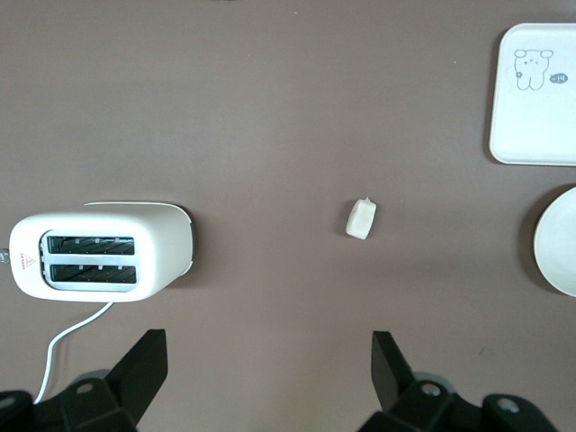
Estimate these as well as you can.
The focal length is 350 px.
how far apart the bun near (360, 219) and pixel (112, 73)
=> 498 mm.
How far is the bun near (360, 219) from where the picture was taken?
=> 586 mm.
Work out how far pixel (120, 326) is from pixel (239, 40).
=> 569 mm.
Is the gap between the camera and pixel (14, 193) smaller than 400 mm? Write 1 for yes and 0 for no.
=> 0
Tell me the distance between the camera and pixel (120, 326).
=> 667 mm.
